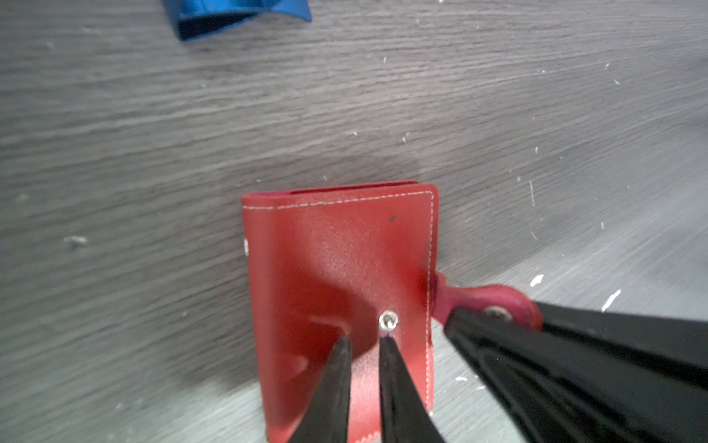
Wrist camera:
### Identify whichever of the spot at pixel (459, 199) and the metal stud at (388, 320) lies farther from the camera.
spot at pixel (459, 199)

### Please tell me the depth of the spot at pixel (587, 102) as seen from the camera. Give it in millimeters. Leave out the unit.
163

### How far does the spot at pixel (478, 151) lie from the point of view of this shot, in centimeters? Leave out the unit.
12.9

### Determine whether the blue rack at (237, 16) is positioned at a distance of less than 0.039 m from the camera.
No.

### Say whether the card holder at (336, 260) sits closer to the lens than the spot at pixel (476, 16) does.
Yes.

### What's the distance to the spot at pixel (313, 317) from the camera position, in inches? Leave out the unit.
3.3

